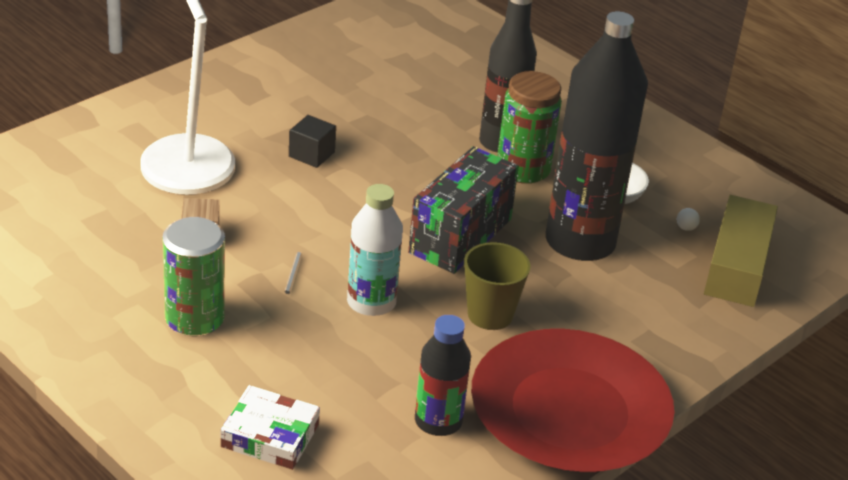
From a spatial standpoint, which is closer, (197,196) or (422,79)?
(197,196)

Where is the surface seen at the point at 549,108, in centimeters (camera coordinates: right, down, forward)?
(15.5, -16.2, 197.0)

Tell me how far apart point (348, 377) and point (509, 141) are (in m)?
0.429

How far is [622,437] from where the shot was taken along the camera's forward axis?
1.685m

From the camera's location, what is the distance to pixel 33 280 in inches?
71.45

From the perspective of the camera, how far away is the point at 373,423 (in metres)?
1.679

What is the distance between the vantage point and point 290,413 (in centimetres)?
164.4

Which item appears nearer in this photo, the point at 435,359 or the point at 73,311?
the point at 435,359

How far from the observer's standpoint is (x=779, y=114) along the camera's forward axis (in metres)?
3.345

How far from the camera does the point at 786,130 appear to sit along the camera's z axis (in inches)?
131.84

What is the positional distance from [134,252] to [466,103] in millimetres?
539

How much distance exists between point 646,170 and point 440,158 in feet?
0.886

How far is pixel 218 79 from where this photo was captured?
2170 mm

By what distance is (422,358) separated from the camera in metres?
1.628

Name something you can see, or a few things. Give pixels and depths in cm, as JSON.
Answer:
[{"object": "box", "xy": [270, 427], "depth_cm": 162.6}, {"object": "bottle", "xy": [443, 378], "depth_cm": 162.1}]

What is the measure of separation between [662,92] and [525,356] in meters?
1.935

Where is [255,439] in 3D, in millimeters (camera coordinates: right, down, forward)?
(-170, 201, 1611)

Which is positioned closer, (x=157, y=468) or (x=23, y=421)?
(x=157, y=468)
